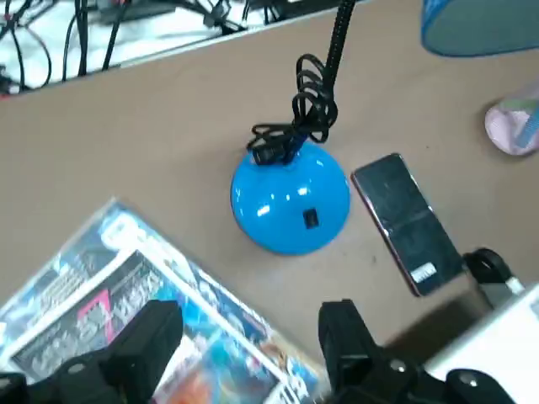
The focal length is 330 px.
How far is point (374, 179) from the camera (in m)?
0.402
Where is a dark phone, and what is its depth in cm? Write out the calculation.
Position in the image: (429, 261)
Edges: (374, 162), (442, 284)
Span in pixels = sqrt((442 - 374)**2 + (284 - 162)**2) = 140 px
Physical span ~ 16.7 cm
Depth = focal length * physical span / span in pixels = 330 * 16.7 / 140 = 39.4 cm
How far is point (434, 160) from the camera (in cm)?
43.0
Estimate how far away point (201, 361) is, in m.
0.309
